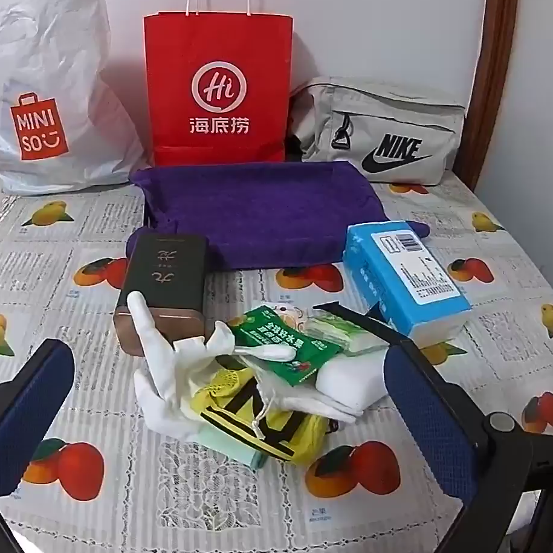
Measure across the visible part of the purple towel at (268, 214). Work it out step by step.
Actual span ≈ 33.9 cm
Endpoints: (145, 220), (383, 210)
Span in the image = √((383 − 145)² + (220 − 210)²) = 238 px
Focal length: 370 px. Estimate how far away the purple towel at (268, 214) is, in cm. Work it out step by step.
Distance from the camera = focal length × actual span / span in the image = 370 × 33.9 / 238 = 52.7 cm
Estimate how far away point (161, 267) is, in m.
0.358
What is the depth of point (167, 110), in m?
0.573
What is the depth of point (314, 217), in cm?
53.8
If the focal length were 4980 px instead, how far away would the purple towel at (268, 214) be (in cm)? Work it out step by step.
Distance from the camera = focal length × actual span / span in the image = 4980 × 33.9 / 238 = 709.3 cm
